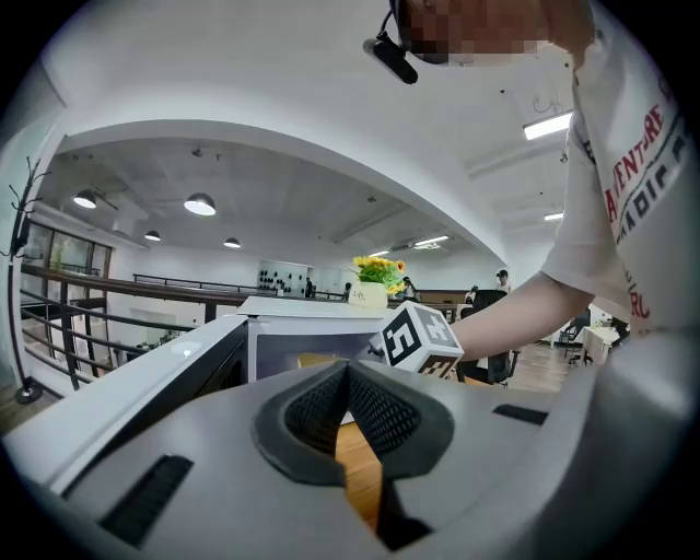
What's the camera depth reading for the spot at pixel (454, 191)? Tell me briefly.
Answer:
2.01 m or so.
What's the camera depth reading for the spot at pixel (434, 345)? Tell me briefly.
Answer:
0.14 m or so.
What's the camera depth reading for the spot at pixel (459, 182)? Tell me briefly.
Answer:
2.14 m or so.
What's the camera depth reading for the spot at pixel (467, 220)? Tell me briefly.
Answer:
2.18 m or so.
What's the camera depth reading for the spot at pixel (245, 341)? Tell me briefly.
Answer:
0.18 m or so.
